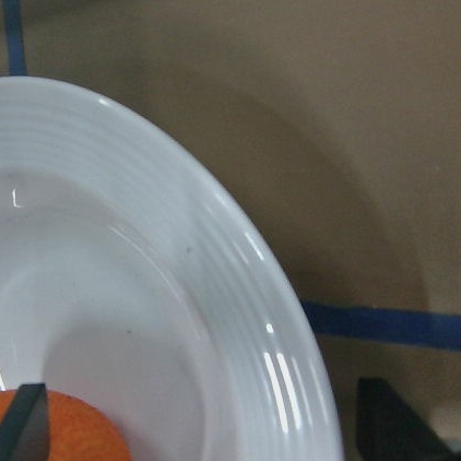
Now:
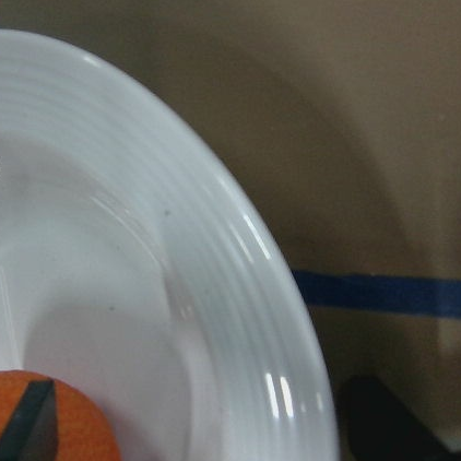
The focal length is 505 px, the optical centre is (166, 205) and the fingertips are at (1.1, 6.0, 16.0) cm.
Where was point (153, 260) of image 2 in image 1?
[170, 287]
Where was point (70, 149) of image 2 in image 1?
[95, 185]
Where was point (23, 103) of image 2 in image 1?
[53, 143]
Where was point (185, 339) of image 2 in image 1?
[199, 360]
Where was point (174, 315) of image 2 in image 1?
[189, 338]
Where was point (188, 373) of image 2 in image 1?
[202, 392]
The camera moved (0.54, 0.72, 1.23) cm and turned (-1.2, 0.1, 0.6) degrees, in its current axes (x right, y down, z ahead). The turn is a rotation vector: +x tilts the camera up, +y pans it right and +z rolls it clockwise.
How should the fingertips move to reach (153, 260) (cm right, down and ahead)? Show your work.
Same point in image 1: (170, 287)
Lens distortion: small
With the camera's turn undone = (170, 287) rotated by (1.2, -0.1, -0.6) degrees = (170, 276)
Parallax in x = 170 − 153 = 17 px
Pixels from centre = 170 − 166 = 4 px
Depth = (focal length × move right − pixels from centre × move ahead) ÷ parallax = (505 × 0.54 − 4 × 1.23) ÷ 17 = (272.7 − 4.92) ÷ 17 = 267.78 ÷ 17 = 15.8 cm
Right of the camera = (x − centre x) × depth ÷ focal length = (153 − 166) × 15.8 ÷ 505 = -0.4 cm
Down from the camera = (y − centre y) × depth ÷ focal length = (260 − 205) × 15.8 ÷ 505 = 1.7 cm
Offset = (right, down, depth) − fingertips = (-0.4, 1.7, 15.8) − (1.1, 6.0, 16.0) = (-1.5, -4.3, -0.2) cm
Between the fingers? no
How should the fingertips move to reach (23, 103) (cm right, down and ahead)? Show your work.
Same point in image 1: (53, 143)
Lens distortion: small
With the camera's turn undone = (53, 143) rotated by (1.2, -0.1, -0.6) degrees = (51, 133)
Parallax in y = 133 − 103 = 30 px
Pixels from centre = 133 − 205 = -72 px
Depth = (focal length × move down − pixels from centre × move ahead) ÷ parallax = (505 × 0.72 − (-72) × 1.23) ÷ 30 = (363.6 − (-88.56)) ÷ 30 = 452.16 ÷ 30 = 15.1 cm
Right of the camera = (x − centre x) × depth ÷ focal length = (23 − 166) × 15.1 ÷ 505 = -4.3 cm
Down from the camera = (y − centre y) × depth ÷ focal length = (103 − 205) × 15.1 ÷ 505 = -3.0 cm
Offset = (right, down, depth) − fingertips = (-4.3, -3.0, 15.1) − (1.1, 6.0, 16.0) = (-5.4, -9.0, -0.9) cm
Between the fingers? no
